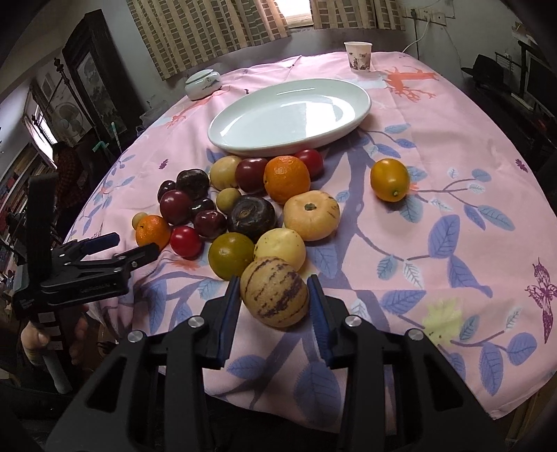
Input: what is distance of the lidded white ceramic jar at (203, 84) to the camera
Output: 22.4 inches
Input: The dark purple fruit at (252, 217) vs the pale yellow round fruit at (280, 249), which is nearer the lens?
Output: the pale yellow round fruit
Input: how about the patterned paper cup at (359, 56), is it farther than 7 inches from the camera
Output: yes
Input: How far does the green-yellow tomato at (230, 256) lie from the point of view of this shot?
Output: 6.0 inches
